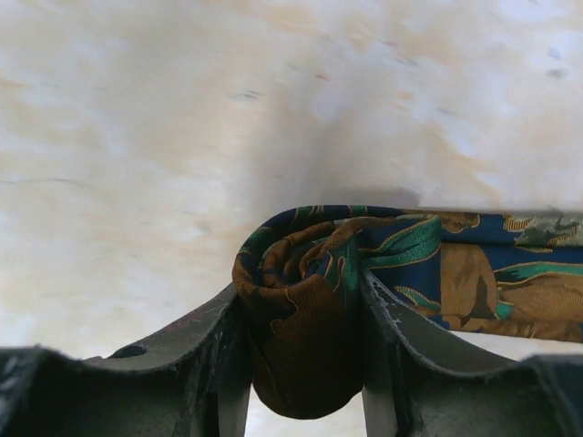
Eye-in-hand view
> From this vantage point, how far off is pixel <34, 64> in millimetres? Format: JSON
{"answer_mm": 155}
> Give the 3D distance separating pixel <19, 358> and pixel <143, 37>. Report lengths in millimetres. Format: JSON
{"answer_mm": 144}
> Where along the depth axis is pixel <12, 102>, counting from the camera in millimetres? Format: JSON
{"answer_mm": 159}
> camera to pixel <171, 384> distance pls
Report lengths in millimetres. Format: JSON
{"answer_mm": 54}
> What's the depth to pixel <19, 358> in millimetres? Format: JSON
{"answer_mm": 35}
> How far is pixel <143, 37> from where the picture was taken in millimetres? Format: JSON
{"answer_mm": 151}
